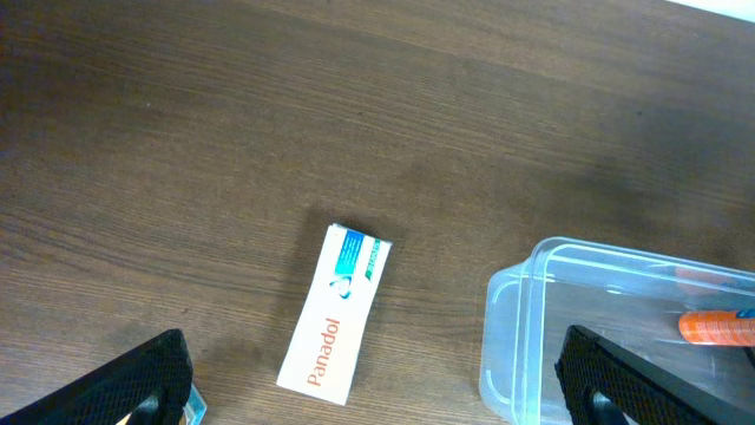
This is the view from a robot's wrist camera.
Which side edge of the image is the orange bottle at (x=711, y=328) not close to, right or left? left
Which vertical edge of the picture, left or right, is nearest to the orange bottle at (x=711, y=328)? right
